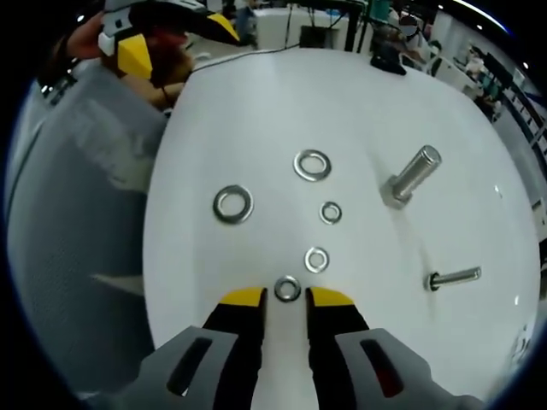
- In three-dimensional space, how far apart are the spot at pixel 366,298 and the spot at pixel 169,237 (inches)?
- 6.8 inches.
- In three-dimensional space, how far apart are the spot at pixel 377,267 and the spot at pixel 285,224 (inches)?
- 3.3 inches.
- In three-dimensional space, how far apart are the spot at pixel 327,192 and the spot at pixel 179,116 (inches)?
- 9.1 inches.
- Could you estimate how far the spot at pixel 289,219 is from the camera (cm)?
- 14.6 centimetres.
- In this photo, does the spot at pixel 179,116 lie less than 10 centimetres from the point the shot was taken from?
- No.
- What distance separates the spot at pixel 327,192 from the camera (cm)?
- 15.4 centimetres.
